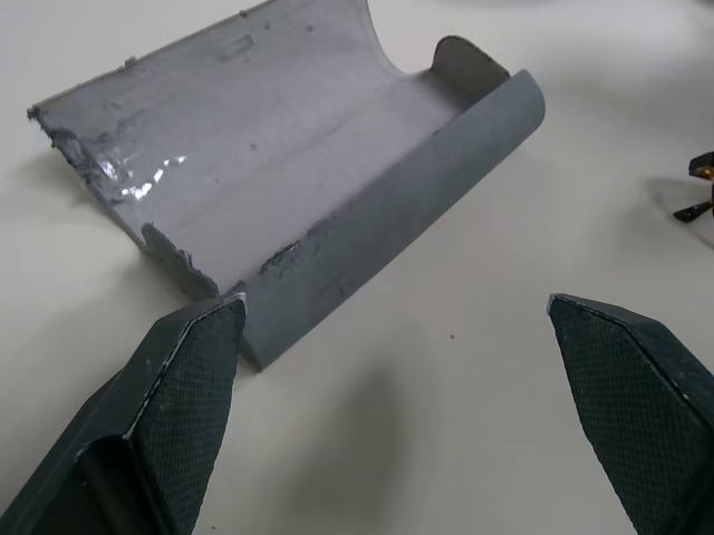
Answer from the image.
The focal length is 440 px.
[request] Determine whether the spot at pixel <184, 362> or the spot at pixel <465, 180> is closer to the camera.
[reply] spot at pixel <184, 362>
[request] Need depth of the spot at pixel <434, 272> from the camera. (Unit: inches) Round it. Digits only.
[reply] 6
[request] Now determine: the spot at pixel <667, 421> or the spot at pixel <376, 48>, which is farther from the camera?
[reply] spot at pixel <376, 48>
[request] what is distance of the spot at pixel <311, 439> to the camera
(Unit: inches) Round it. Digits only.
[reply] 5
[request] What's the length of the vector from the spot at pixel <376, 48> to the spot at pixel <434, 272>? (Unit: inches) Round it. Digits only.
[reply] 5
